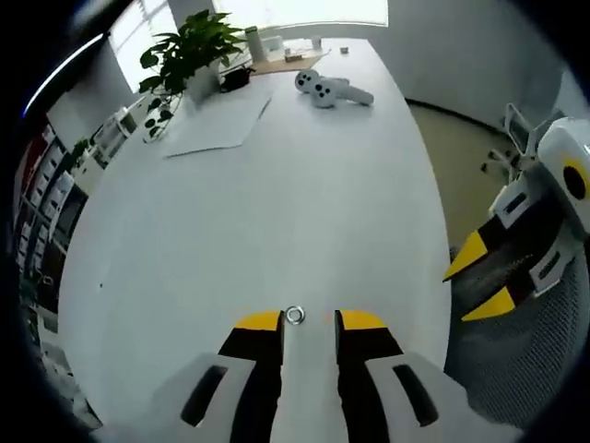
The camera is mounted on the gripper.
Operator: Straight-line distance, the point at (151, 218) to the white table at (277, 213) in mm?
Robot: approx. 249 mm
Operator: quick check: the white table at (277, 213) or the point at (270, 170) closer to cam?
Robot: the white table at (277, 213)
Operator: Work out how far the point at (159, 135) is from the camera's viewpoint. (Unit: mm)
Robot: approx. 455 mm
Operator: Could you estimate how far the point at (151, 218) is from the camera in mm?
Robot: approx. 274 mm
